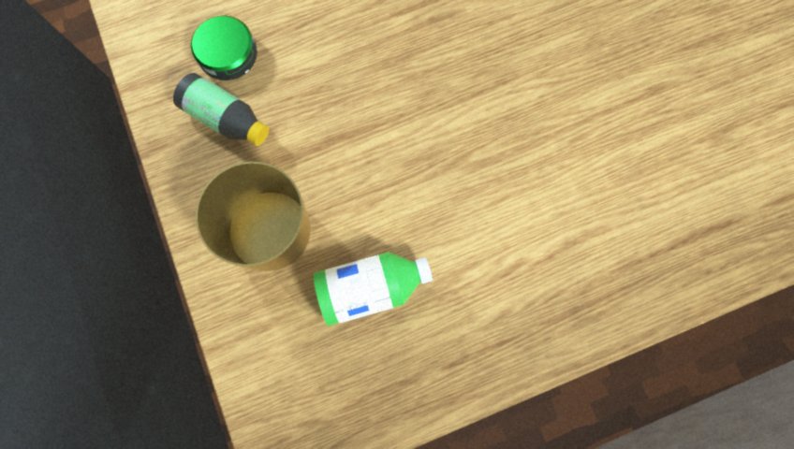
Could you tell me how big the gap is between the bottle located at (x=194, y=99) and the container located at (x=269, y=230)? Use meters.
0.055
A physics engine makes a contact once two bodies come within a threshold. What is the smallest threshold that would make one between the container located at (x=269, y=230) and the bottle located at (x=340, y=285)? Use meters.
0.033
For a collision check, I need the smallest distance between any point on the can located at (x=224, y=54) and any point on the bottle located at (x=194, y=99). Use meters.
0.012
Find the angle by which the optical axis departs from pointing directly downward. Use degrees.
12
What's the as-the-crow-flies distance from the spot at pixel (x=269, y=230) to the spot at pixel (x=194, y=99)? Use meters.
0.196
